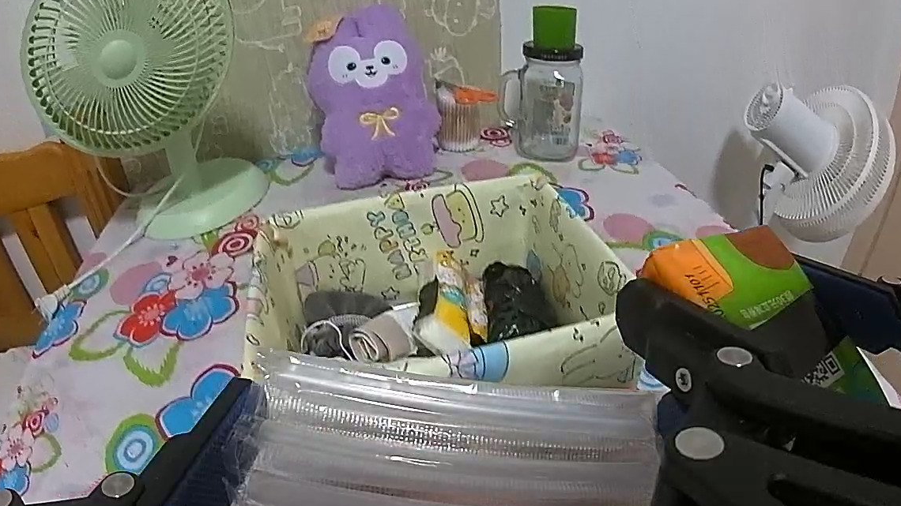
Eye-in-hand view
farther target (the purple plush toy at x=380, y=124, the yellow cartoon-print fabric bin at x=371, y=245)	purple plush toy
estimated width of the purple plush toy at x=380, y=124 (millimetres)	121
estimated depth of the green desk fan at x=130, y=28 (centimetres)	30.9
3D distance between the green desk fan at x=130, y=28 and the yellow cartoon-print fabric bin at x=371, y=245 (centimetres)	28.5
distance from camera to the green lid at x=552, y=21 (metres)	0.498
